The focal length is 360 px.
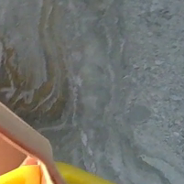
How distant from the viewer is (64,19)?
218 millimetres

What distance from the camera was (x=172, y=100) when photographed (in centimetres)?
22.0

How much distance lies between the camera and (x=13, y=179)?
0.274 ft

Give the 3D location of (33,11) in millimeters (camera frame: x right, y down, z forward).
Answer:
(-36, -50, 218)

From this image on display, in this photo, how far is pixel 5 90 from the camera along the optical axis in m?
0.216

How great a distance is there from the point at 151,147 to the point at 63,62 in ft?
0.233

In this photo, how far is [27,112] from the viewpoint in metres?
0.216

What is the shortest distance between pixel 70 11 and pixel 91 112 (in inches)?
2.47

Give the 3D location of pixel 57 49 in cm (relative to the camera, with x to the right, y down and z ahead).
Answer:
(-2.1, -2.6, 21.8)

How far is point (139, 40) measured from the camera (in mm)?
220

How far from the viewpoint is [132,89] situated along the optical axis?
0.219m

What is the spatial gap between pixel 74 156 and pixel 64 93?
0.122 feet

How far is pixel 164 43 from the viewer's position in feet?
0.725

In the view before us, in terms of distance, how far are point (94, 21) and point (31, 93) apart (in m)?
0.059

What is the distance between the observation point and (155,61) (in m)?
0.220

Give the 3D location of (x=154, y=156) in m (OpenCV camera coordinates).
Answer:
(0.035, 0.036, 0.219)
